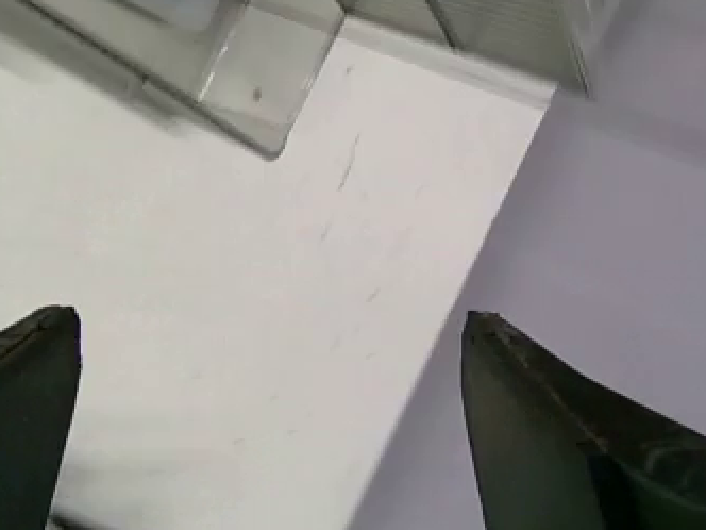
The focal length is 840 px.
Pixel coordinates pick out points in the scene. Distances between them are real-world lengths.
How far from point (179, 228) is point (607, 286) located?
0.465m

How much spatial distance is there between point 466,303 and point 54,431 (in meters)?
0.652

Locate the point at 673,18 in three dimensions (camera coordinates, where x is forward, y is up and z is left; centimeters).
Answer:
(71.9, 21.0, -27.2)

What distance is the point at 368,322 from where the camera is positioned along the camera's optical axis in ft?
1.984

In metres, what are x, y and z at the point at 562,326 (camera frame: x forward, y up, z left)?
(0.748, -0.053, -0.183)

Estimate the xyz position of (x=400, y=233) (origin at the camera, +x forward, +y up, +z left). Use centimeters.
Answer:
(58.7, 2.3, -3.3)

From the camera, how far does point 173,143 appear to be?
14.11 inches

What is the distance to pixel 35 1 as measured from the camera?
0.272 m

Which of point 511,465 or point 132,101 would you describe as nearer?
point 511,465

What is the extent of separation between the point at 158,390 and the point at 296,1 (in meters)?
0.206

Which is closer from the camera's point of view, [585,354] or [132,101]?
[132,101]

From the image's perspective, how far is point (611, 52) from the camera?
0.271m

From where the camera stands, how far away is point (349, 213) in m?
0.516

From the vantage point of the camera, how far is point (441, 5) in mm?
268

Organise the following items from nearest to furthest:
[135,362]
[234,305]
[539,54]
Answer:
[539,54] < [135,362] < [234,305]

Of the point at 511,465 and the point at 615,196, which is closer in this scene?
the point at 511,465

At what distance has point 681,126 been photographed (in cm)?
73.5

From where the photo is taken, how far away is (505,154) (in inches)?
27.09

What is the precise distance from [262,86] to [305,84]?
0.034 metres

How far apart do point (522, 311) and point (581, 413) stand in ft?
2.219

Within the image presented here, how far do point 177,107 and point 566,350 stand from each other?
492mm

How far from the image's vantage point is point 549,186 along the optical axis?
769mm

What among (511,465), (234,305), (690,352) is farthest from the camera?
(690,352)
